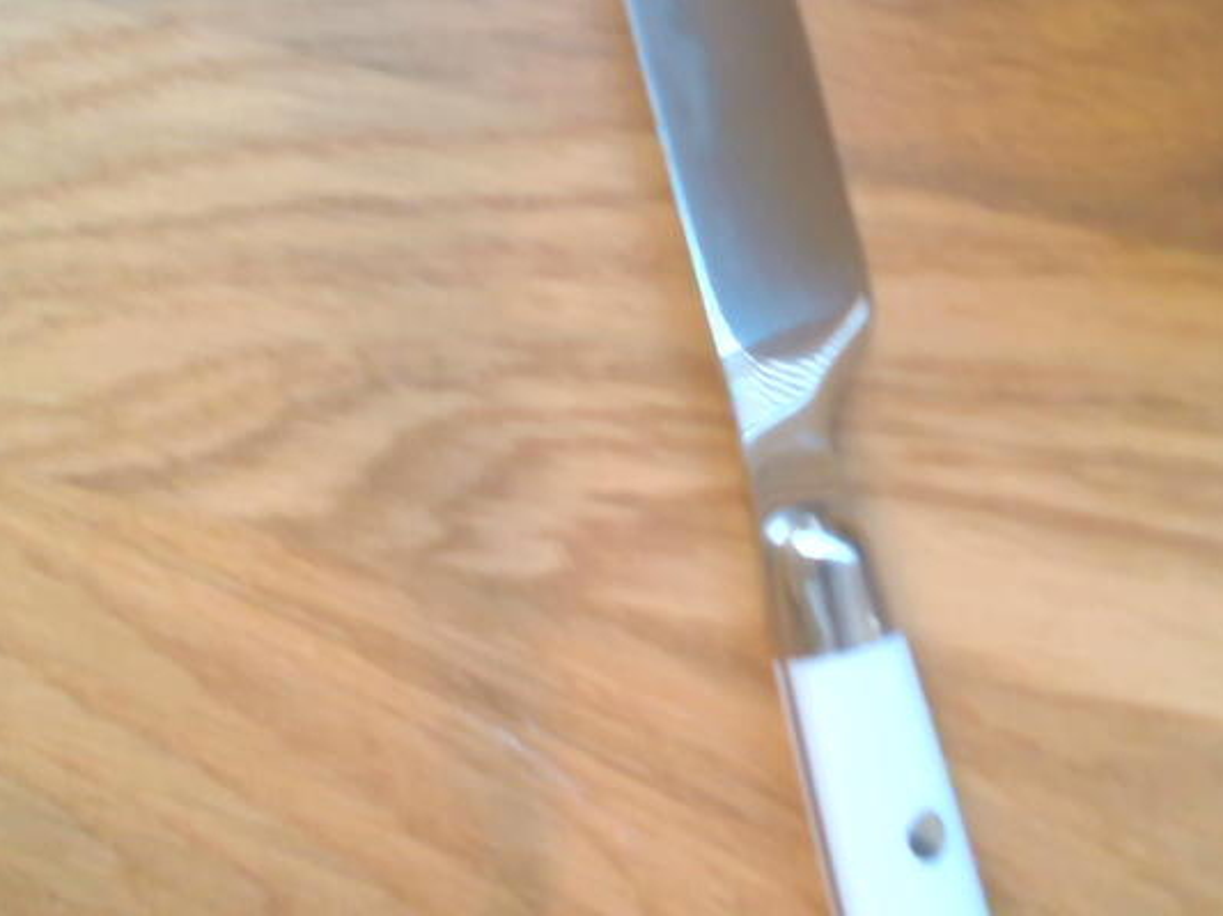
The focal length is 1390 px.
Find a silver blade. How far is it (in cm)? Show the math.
Pixel: (712, 3)
Opposite edges: (651, 91), (808, 50)
Size in the image = sqrt((808 - 651)**2 + (91 - 50)**2) = 162 px
Real size ~ 1.8 cm
Depth = focal length * real size / size in the image = 1390 * 1.8 / 162 = 15.4 cm
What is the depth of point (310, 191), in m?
0.15
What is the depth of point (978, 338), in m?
0.15
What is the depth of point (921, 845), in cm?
14.1
